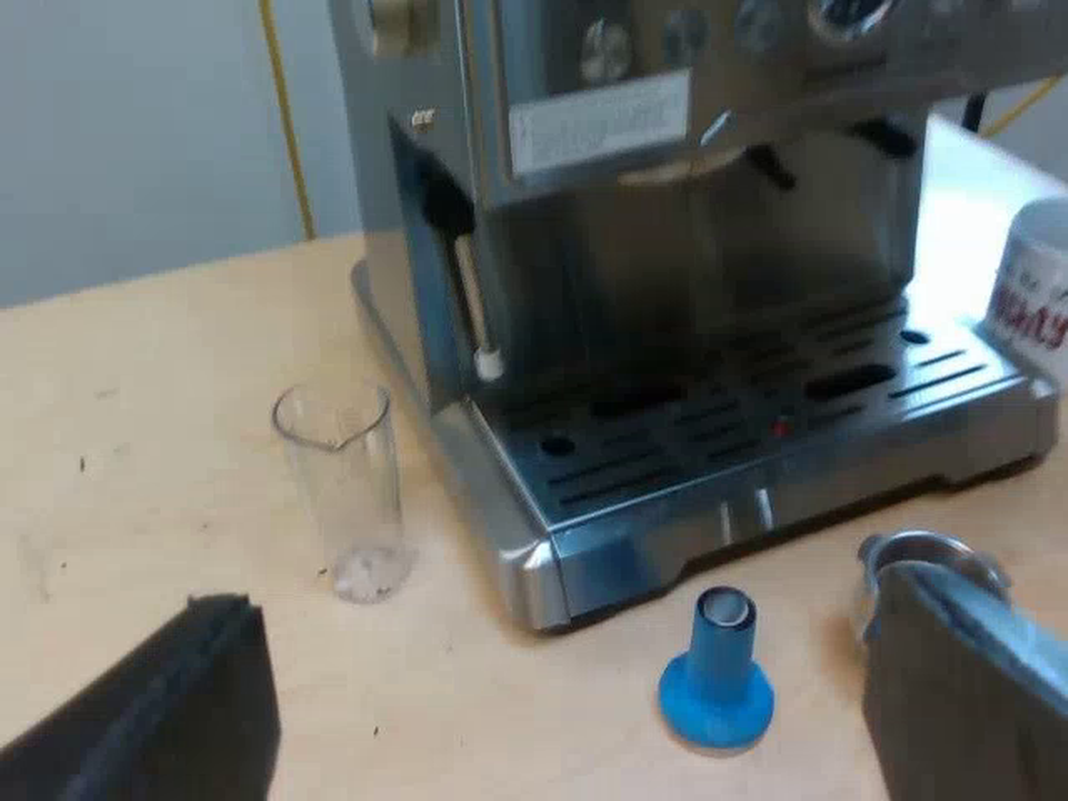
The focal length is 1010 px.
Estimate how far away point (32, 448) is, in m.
0.618
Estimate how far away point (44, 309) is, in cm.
73.8
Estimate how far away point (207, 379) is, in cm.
66.5
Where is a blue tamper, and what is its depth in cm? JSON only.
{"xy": [718, 666], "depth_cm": 42.1}
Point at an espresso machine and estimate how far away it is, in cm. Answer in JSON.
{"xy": [668, 252], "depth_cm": 54.7}
